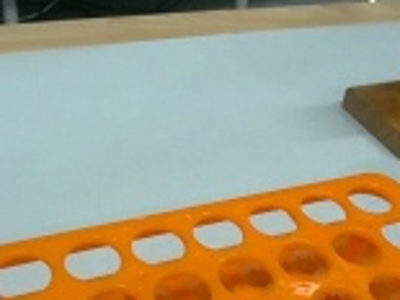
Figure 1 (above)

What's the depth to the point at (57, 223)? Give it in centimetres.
26.5 cm

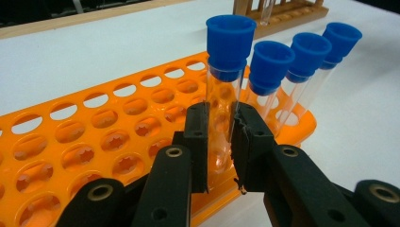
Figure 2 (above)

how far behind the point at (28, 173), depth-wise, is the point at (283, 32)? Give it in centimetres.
23.6 cm

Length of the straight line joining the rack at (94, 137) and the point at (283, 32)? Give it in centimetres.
34.3 cm

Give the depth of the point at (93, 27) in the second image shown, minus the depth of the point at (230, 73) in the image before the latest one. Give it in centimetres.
-7.3 cm

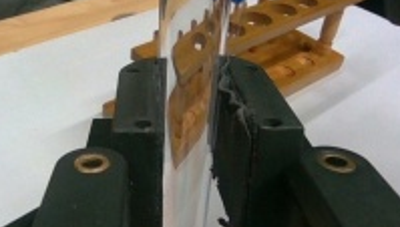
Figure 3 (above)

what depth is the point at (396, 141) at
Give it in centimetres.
38.3 cm

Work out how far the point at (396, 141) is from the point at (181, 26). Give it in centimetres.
35.3 cm

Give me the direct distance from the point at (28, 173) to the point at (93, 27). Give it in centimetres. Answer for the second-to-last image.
29.8 cm

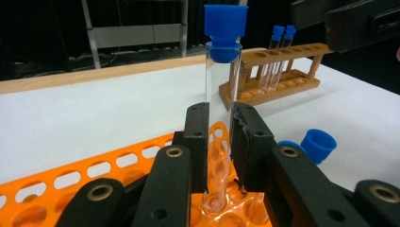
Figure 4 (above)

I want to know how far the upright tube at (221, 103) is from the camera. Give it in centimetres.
7.9 cm

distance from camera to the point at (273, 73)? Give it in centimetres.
37.6 cm

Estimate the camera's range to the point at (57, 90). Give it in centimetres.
34.4 cm

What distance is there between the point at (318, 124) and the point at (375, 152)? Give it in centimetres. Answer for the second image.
5.4 cm

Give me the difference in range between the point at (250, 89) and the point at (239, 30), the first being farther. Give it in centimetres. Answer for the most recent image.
30.9 cm

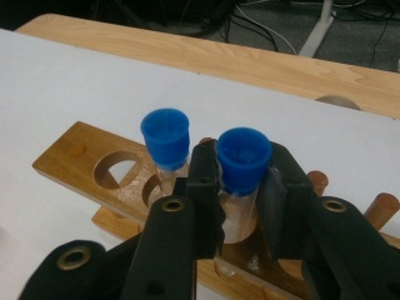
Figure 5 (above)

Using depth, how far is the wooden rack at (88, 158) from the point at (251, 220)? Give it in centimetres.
9.1 cm

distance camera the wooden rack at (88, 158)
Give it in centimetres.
14.0 cm

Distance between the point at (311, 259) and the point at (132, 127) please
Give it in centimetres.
23.1 cm

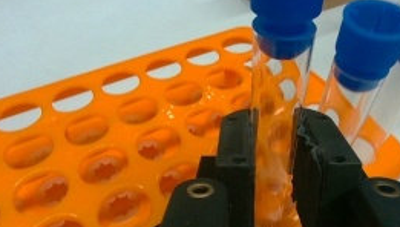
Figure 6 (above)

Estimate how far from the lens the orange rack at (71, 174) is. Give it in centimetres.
12.9 cm

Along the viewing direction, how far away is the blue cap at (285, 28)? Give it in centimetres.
5.6 cm

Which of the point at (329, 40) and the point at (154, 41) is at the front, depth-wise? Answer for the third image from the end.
the point at (329, 40)

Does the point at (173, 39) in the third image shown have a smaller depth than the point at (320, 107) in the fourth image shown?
yes

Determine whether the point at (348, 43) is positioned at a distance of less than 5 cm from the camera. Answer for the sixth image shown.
no

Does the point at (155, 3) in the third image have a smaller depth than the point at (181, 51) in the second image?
no

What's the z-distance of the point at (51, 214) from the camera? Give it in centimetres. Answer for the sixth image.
11.7 cm

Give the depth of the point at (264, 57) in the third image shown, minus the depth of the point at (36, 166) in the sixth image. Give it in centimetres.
29.5 cm

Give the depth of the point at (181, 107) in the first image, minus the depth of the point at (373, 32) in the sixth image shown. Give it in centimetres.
29.5 cm

